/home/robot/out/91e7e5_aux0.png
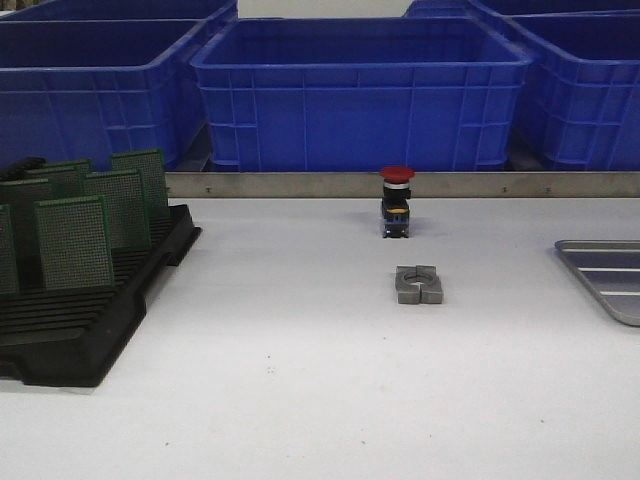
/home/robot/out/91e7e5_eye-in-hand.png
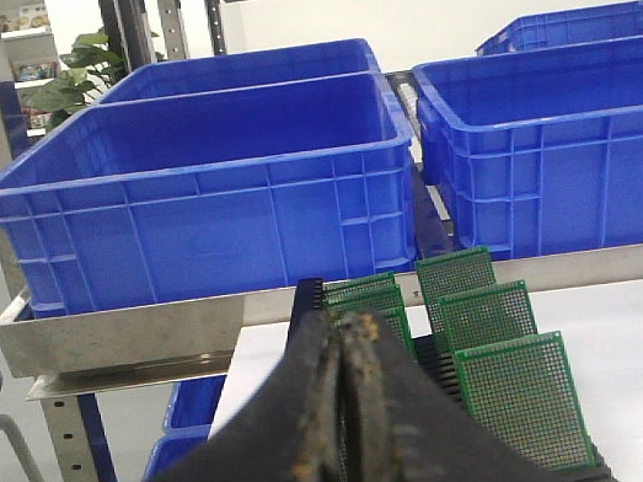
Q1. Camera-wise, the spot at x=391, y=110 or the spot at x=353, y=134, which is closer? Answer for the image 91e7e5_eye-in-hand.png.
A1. The spot at x=391, y=110, it seems.

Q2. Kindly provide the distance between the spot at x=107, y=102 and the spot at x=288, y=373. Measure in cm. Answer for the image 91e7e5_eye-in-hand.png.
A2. Looks like 89.8 centimetres.

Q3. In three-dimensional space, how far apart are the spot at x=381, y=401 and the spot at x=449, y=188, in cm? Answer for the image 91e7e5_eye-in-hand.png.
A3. Roughly 62.3 centimetres in a straight line.

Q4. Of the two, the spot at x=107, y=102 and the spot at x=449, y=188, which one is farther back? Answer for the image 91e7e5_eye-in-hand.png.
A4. My answer is the spot at x=107, y=102.

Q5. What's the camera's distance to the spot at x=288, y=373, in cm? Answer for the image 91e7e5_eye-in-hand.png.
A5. Looks like 9.6 centimetres.

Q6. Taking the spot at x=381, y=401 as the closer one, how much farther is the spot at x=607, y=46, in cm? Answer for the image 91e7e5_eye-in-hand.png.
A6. About 72.8 centimetres further away.

